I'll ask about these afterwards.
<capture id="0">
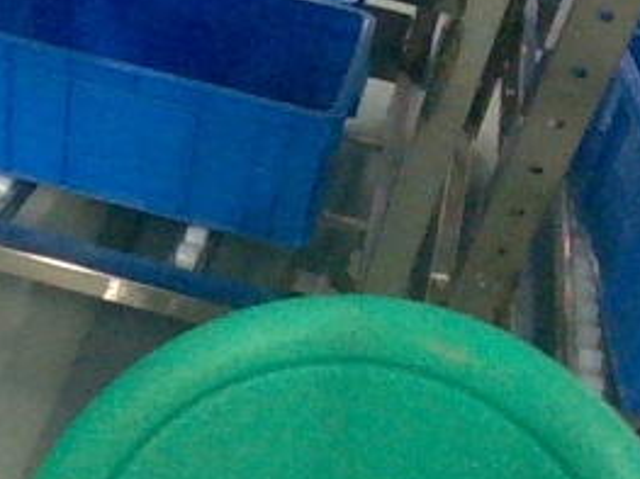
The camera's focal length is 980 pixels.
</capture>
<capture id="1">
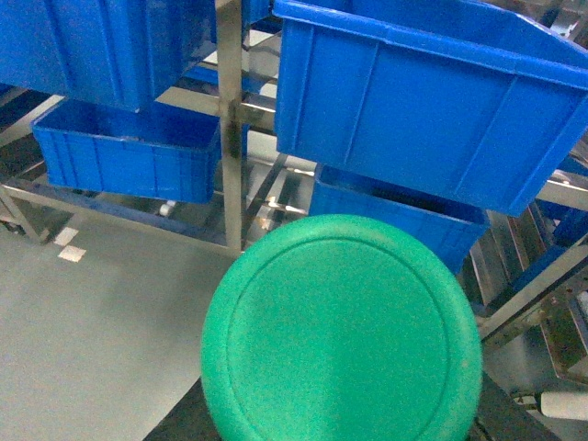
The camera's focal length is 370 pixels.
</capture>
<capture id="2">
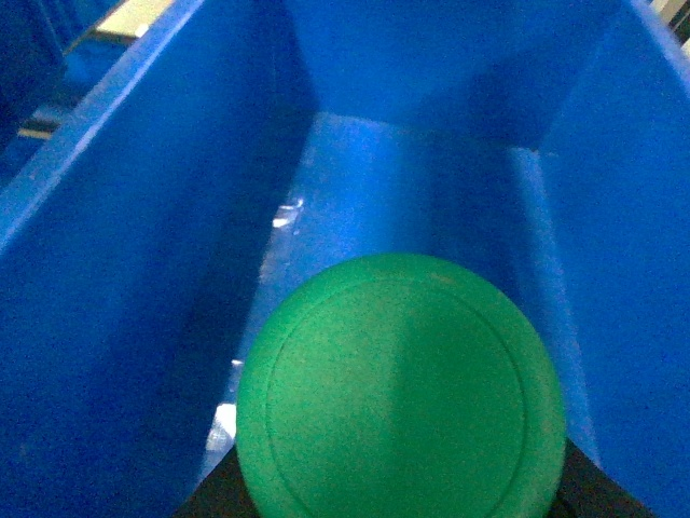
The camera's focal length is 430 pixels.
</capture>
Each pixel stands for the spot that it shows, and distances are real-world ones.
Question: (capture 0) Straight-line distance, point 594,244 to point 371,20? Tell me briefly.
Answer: Somewhere around 387 millimeters.

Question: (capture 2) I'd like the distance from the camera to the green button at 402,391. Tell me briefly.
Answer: Its depth is about 63 millimeters.

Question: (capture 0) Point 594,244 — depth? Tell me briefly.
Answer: I'd estimate 1030 millimeters.

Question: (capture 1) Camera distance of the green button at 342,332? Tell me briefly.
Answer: 67 millimeters.

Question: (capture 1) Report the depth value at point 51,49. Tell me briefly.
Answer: I'd say 444 millimeters.

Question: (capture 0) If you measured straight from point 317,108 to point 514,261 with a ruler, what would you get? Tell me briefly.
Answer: I'd say 462 millimeters.

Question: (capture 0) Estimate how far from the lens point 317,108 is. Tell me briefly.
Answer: It's 1294 millimeters away.

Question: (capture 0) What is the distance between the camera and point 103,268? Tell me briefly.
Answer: That's 999 millimeters.

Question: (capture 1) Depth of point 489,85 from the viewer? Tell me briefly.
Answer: About 359 millimeters from the camera.

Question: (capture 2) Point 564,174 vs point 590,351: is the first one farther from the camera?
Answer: yes

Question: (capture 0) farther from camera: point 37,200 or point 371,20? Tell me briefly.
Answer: The farther one is point 37,200.

